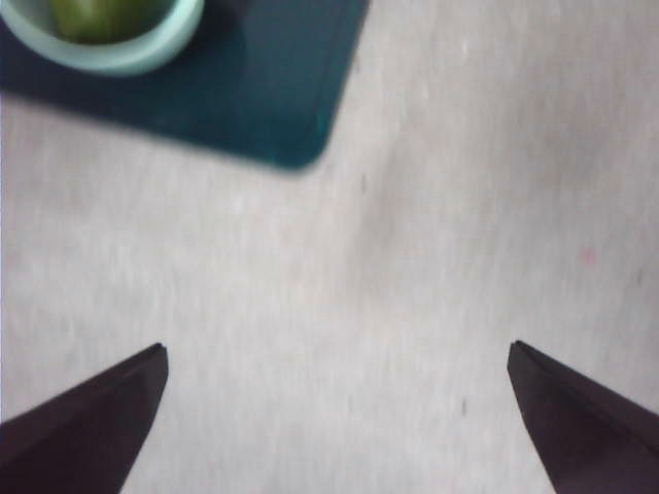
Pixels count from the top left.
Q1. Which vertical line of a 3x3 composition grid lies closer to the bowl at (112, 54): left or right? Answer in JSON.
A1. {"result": "left"}

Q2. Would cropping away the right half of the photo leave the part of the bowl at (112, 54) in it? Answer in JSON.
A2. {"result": "yes"}

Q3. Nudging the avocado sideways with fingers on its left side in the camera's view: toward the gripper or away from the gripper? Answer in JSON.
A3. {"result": "toward the gripper"}

